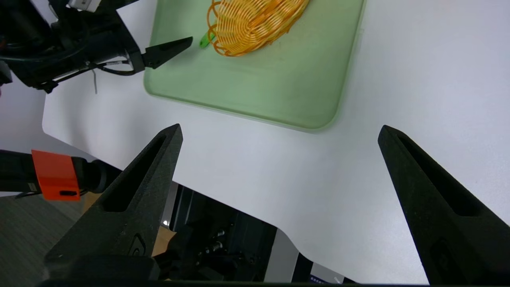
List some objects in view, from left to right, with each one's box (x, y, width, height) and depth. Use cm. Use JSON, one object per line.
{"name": "green tray", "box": [144, 0, 220, 129], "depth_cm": 36.1}
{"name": "green handle", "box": [199, 32, 16, 17], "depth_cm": 43.3}
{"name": "orange wicker basket", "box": [207, 0, 102, 57], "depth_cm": 37.1}

